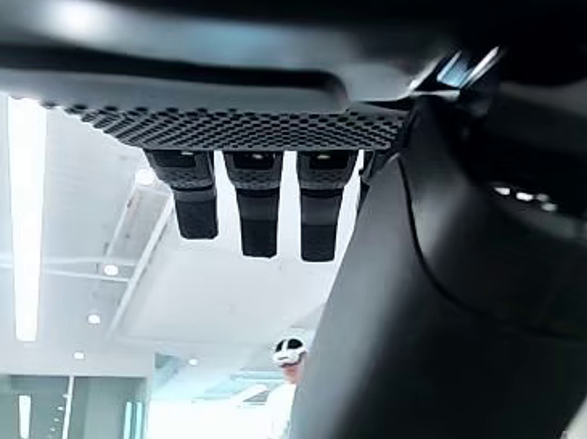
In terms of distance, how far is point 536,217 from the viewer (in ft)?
0.169

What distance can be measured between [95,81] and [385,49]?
3.5 cm

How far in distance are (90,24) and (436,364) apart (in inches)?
2.18

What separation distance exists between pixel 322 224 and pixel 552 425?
117 mm

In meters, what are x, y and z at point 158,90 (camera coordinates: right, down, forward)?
(-0.018, -0.017, 0.065)

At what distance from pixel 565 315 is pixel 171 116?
6.4 centimetres

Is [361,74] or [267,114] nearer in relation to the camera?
[361,74]

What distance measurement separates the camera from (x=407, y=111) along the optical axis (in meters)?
0.079

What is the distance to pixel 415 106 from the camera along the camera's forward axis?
6.7cm

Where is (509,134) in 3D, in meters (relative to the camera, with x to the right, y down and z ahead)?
(0.024, -0.010, 0.055)

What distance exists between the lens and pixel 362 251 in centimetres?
7.1

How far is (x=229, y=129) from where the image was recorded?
0.091 metres

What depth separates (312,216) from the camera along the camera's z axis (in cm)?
17.1

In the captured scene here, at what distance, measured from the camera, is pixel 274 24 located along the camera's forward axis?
4.9cm

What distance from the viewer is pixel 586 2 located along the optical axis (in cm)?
4.5

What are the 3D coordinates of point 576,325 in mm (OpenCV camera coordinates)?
(32, 12, 55)

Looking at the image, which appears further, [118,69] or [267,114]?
[267,114]

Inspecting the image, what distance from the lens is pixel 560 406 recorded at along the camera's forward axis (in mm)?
61

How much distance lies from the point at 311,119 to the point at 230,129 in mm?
16

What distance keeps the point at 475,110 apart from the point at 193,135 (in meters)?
0.056

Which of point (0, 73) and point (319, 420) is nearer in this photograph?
point (0, 73)
